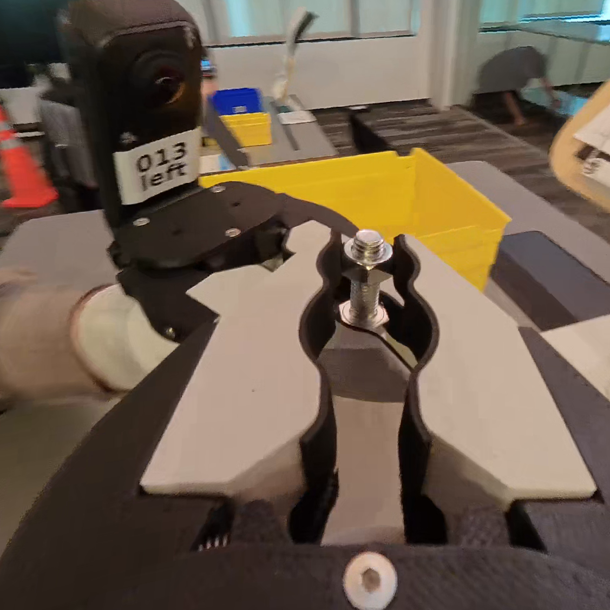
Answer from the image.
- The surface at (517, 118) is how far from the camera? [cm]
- 432.0 cm.
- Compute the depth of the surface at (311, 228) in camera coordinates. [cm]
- 19.6 cm.
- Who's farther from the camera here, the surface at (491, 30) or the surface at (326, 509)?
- The surface at (491, 30).
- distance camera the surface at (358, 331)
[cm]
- 14.3 cm.
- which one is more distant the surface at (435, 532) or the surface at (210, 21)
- The surface at (210, 21).
